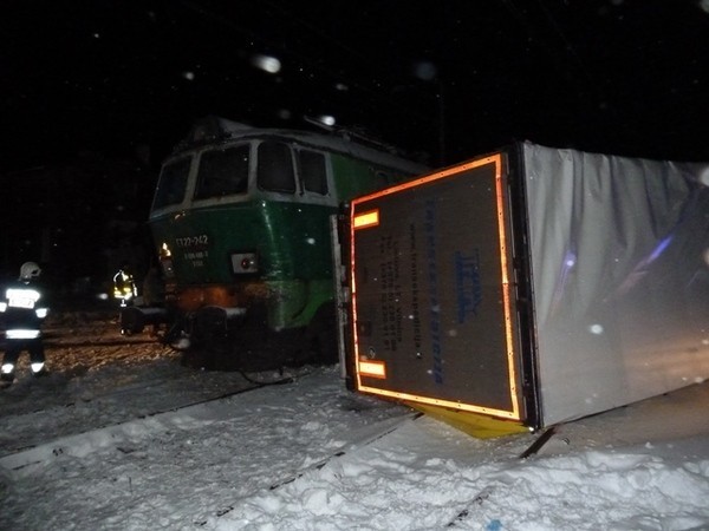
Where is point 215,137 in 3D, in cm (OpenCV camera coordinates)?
(-191, -176, 730)

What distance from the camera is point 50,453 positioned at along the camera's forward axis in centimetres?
441

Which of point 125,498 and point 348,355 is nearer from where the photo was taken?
point 125,498

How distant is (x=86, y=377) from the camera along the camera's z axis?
7.54 metres

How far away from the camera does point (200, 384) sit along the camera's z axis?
23.2 ft

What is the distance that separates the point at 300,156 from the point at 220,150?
109 centimetres

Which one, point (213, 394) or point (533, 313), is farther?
point (213, 394)

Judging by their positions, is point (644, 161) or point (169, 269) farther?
point (169, 269)

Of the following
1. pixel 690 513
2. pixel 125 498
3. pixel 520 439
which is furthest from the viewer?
pixel 520 439

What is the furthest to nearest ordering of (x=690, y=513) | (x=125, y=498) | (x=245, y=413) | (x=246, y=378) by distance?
(x=246, y=378)
(x=245, y=413)
(x=125, y=498)
(x=690, y=513)

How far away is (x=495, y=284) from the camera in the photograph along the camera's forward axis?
13.6 feet

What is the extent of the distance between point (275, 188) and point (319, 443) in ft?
11.7

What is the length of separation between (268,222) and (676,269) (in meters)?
4.66

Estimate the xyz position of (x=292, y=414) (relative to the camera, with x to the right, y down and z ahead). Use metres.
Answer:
(-0.65, 1.57, 5.58)

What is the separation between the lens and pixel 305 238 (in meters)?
7.29

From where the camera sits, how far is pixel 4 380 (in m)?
7.08

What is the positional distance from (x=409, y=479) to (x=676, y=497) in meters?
1.70

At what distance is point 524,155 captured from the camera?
3957 mm

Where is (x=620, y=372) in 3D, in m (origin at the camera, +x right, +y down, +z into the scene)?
(2.25, 0.90, 4.49)

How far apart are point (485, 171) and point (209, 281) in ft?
14.4

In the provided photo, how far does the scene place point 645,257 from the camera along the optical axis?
15.8 feet

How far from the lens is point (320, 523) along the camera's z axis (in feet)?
10.7

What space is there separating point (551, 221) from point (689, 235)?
241 cm
